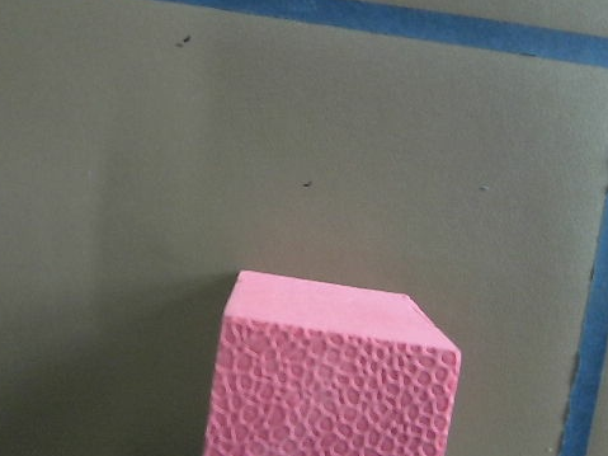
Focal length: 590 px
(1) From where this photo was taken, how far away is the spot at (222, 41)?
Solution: About 19.9 cm
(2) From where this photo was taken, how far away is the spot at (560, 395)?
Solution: About 21.5 cm
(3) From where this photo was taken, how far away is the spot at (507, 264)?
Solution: About 21.0 cm
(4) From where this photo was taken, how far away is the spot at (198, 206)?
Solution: About 20.4 cm
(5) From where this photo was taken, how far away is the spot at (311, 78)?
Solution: About 20.1 cm
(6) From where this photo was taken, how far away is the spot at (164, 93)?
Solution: About 20.0 cm
